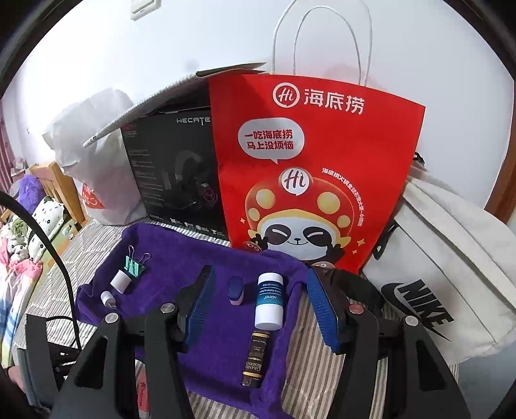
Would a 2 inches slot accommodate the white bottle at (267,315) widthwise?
yes
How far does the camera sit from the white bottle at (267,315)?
22.1 centimeters
